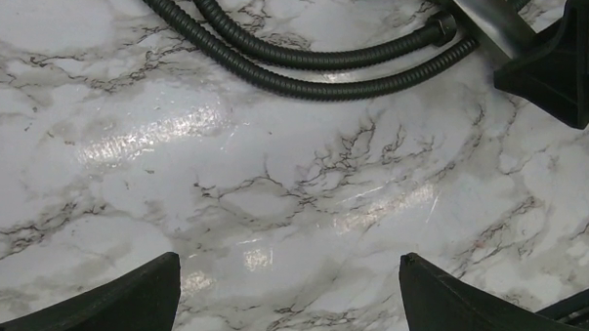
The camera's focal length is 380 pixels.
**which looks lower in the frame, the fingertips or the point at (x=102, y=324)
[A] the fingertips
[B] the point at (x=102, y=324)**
B

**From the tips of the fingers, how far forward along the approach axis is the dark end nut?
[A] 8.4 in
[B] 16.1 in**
A

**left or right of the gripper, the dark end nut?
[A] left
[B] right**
B

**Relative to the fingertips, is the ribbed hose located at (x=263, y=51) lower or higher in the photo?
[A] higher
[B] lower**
A

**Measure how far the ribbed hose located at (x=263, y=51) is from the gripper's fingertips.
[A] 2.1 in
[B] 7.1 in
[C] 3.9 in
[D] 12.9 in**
B

